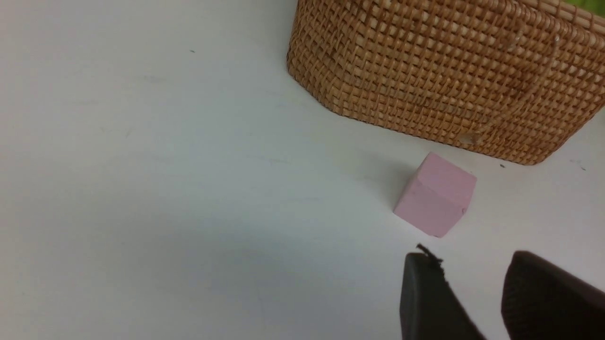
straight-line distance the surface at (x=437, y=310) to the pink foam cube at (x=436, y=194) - 17.5 cm
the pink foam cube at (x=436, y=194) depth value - 25.1 cm
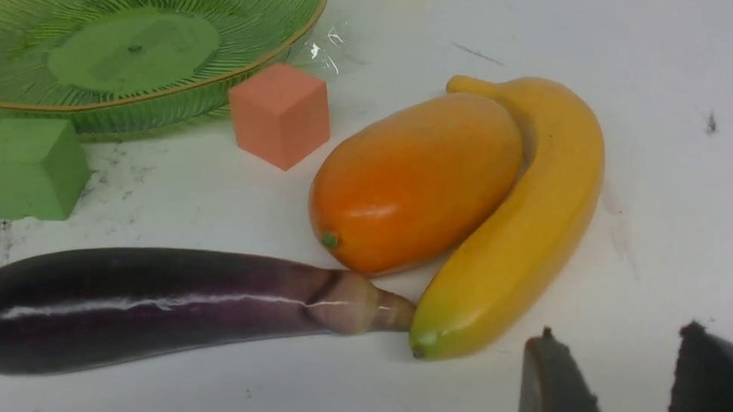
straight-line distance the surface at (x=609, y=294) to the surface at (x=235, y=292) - 15.2 cm
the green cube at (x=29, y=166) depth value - 30.1 cm
